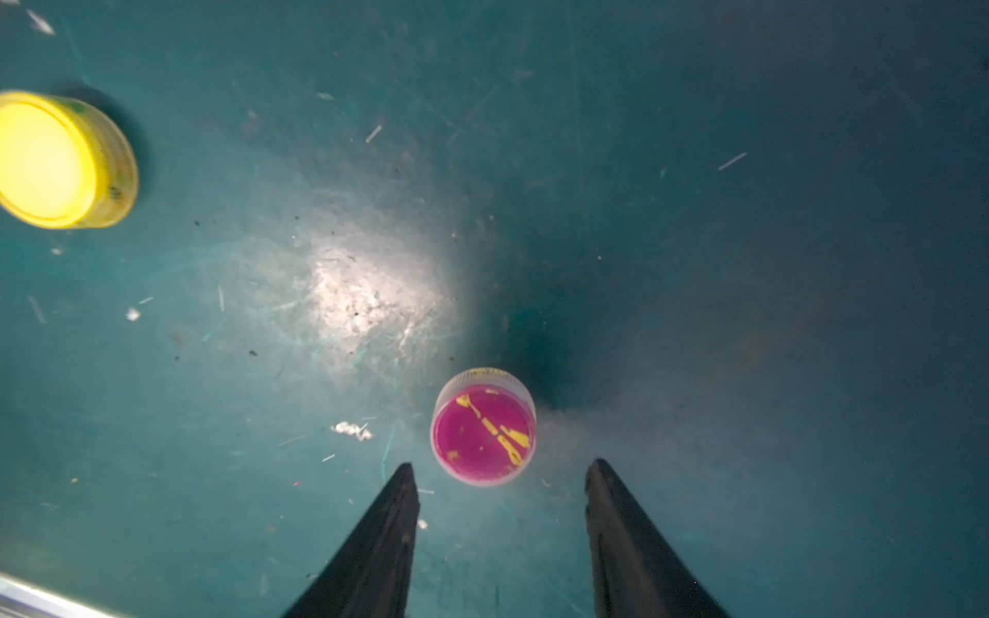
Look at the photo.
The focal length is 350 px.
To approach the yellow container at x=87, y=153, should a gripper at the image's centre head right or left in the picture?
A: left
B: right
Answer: A
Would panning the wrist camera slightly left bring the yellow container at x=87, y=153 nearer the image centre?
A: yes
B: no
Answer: A
